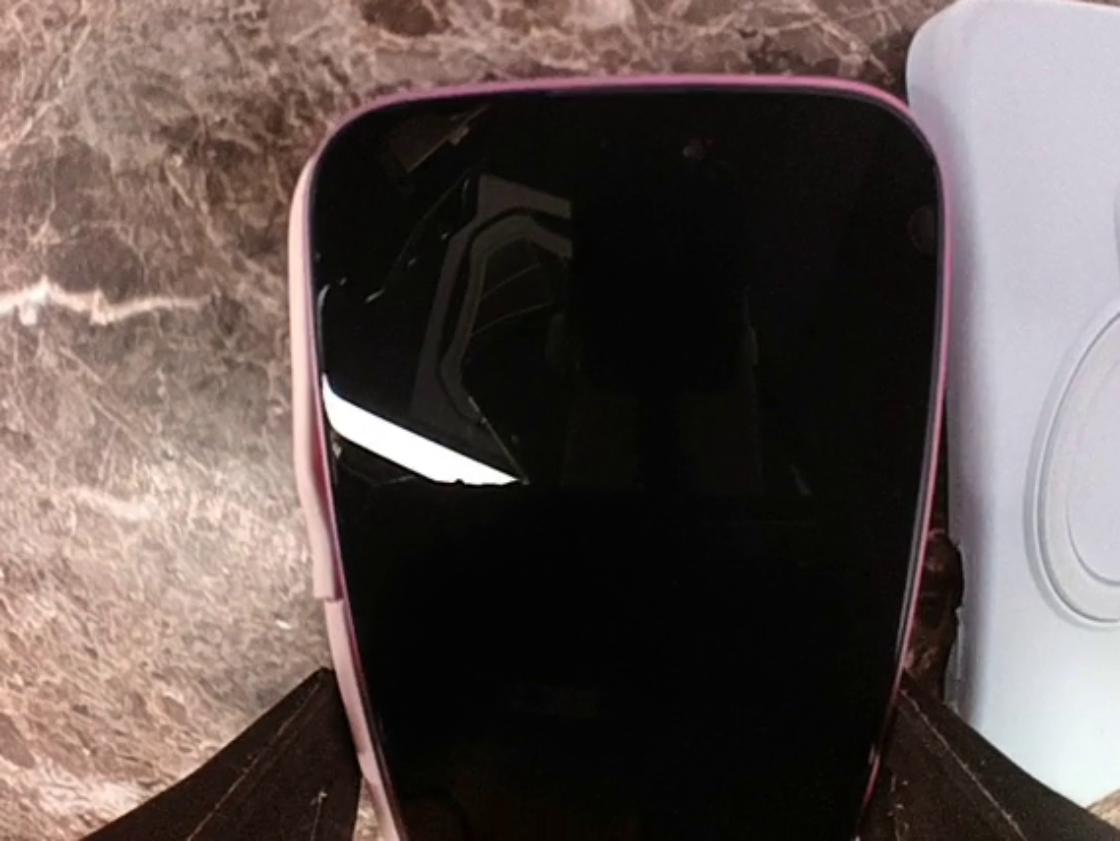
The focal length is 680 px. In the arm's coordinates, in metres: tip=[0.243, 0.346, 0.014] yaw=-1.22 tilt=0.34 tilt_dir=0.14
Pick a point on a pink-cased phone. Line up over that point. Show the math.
Pink-cased phone: at (310, 402)
Going straight down, the gripper lands at: (606, 712)
Gap right in the picture: about -0.036 m
Gap up in the picture: about 0.049 m
Picture right, in the arm's axes = (cos(yaw), sin(yaw)) = (cos(-1.22), sin(-1.22)) = (0.344, -0.939)
Picture up, in the arm's axes = (-sin(yaw), cos(yaw)) = (0.939, 0.344)
Move = gap right * picture right + gap up * picture up = -0.036 * (0.344, -0.939) + 0.049 * (0.939, 0.344) = (0.034, 0.051) m
Target = tip + move = (0.243, 0.346) + (0.034, 0.051) = (0.277, 0.397) m
Length of the move = sqrt(0.034^2 + 0.051^2) = 0.061 m
Lined up before the move (within 0.02 m)? 0.061 >= 0.02, so no
